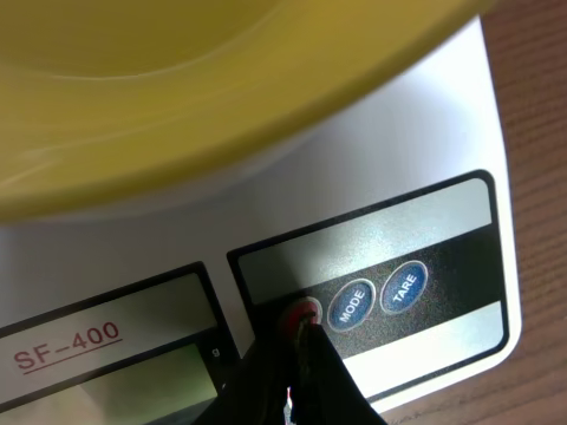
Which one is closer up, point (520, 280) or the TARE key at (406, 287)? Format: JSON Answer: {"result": "TARE key at (406, 287)"}
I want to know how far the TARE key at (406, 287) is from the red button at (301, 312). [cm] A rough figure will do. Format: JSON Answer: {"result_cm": 3}
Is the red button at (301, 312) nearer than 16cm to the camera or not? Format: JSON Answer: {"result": true}
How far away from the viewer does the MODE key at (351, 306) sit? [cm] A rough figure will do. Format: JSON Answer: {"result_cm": 10}
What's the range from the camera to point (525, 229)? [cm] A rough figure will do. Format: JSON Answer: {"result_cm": 12}
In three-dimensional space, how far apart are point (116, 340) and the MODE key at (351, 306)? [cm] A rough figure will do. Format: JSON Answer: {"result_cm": 6}
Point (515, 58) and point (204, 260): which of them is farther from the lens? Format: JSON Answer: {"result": "point (515, 58)"}
